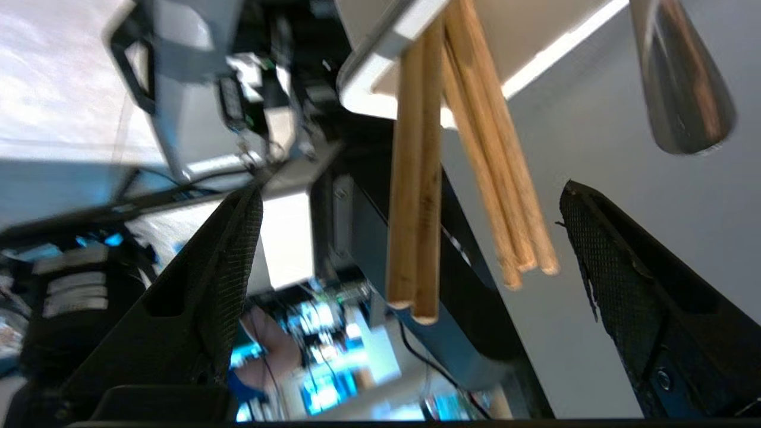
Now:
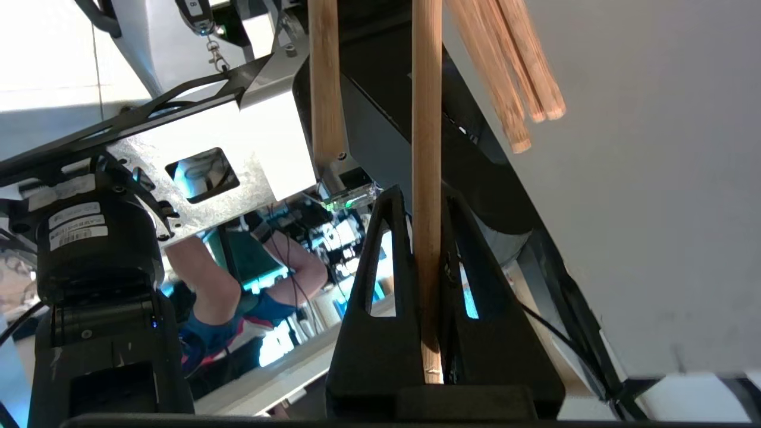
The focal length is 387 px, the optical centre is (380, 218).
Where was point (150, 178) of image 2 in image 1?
[157, 253]
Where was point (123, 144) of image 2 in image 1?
[141, 221]
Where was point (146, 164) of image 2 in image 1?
[157, 241]
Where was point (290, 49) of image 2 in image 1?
[311, 155]
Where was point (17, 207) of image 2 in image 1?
[22, 268]
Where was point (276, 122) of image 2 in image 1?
[289, 218]
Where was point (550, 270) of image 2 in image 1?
[535, 406]
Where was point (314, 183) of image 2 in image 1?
[310, 276]
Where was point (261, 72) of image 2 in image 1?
[280, 171]
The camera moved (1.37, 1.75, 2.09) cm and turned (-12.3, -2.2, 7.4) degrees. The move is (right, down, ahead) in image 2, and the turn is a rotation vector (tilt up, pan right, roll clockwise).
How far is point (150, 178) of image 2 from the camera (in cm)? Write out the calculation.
In image 1: (157, 253)
Lens distortion: small
Without the rotation = (157, 253) rotated by (12.3, 2.2, -7.4) degrees = (178, 197)
Disparity in x = 178 - 150 = 28 px
Pixels from centre = 178 - 380 = -202 px
Depth = (focal length * move right - pixels from centre * move ahead) / disparity = (387 * 1.37 - (-202) * 2.09) / 28 = (530.19 - (-422.18)) / 28 = 952.37 / 28 = 34.0 cm
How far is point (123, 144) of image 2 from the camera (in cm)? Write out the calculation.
In image 1: (141, 221)
Lens distortion: small
Without the rotation = (141, 221) rotated by (12.3, 2.2, -7.4) degrees = (155, 168)
Disparity in x = 155 - 123 = 32 px
Pixels from centre = 155 - 380 = -225 px
Depth = (focal length * move right - pixels from centre * move ahead) / disparity = (387 * 1.37 - (-225) * 2.09) / 32 = (530.19 - (-470.25)) / 32 = 1000.44 / 32 = 31.3 cm
